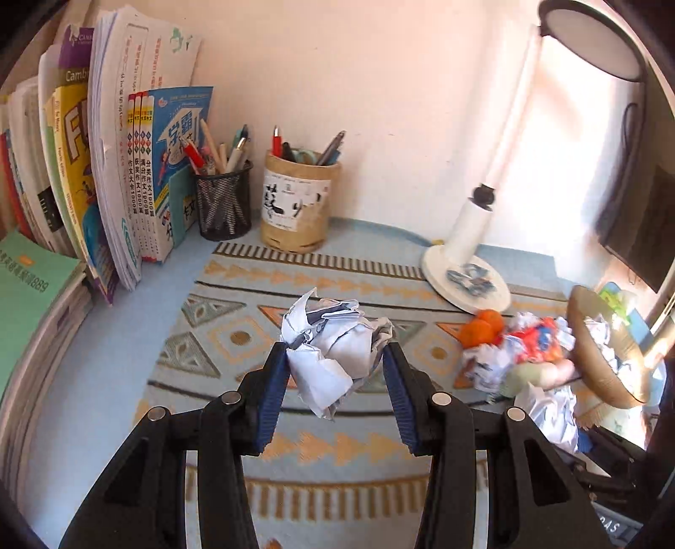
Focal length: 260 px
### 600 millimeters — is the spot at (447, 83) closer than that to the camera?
Yes

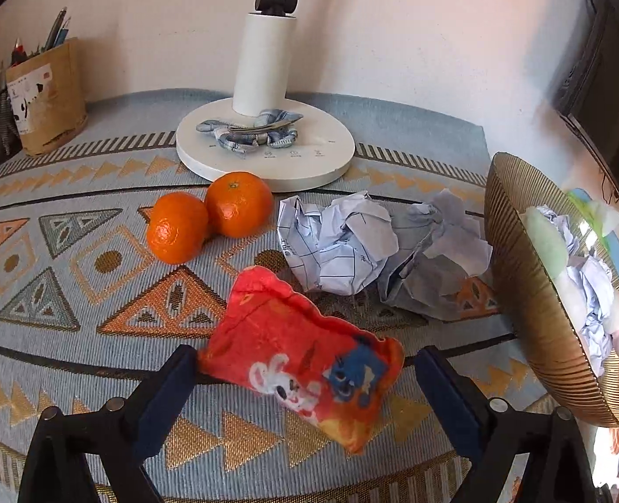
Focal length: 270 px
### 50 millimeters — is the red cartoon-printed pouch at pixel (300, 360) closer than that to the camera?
No

